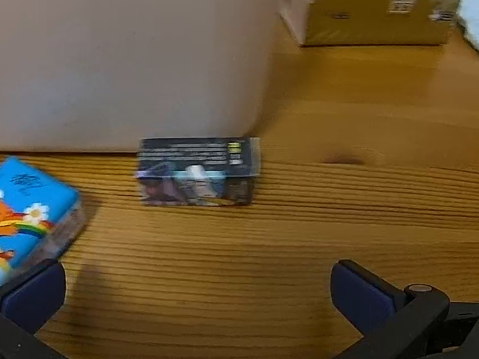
Query: How long is the dark box at its longest point?
(1) 2.0in (2) 3.1in
Result: 1
Query: Teleop here, how wide is the dark box so I can set the jaws?
(1) 0.6in (2) 2.2in (3) 1.2in (4) 4.2in
Result: 3
